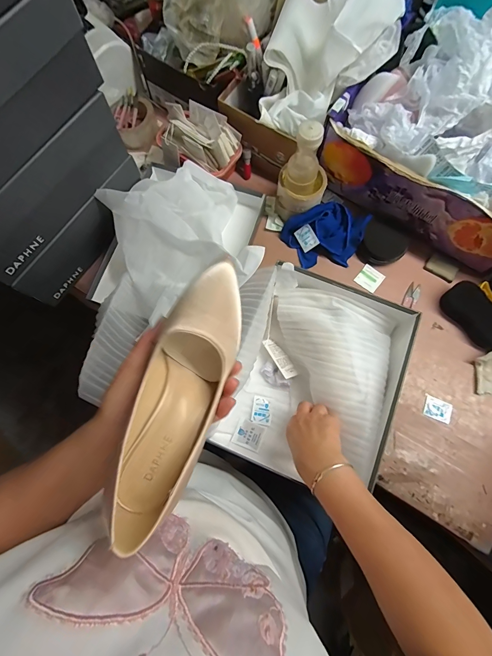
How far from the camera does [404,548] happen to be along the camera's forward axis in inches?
12.35

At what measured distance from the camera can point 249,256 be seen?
467 millimetres

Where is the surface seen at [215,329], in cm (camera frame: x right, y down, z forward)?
(-2.7, 0.1, 27.5)

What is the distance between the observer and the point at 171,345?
305mm

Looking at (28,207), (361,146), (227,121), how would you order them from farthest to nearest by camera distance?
(227,121) > (361,146) > (28,207)

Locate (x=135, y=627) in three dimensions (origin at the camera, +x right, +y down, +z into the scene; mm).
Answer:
(-74, 201, 207)

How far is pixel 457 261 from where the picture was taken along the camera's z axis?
0.602 metres

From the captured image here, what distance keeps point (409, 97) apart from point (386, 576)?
0.685 metres

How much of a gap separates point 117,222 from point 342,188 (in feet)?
1.433

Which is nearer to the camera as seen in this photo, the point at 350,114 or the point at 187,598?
the point at 187,598

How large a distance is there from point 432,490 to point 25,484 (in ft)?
1.852

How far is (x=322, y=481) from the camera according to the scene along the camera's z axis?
372 millimetres

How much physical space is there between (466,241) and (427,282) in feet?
0.302

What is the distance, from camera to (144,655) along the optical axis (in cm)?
19.3

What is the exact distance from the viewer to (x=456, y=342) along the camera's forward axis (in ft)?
1.857

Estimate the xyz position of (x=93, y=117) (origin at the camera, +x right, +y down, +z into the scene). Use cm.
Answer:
(-22.2, -30.7, 45.0)

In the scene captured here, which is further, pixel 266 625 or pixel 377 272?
pixel 377 272

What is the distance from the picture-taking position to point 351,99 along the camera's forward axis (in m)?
0.542

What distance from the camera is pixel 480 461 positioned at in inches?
20.40

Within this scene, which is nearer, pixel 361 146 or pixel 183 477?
pixel 183 477

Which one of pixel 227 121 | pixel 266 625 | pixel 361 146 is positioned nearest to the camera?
pixel 266 625

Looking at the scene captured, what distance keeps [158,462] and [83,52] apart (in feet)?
1.639

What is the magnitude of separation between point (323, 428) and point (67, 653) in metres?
0.323
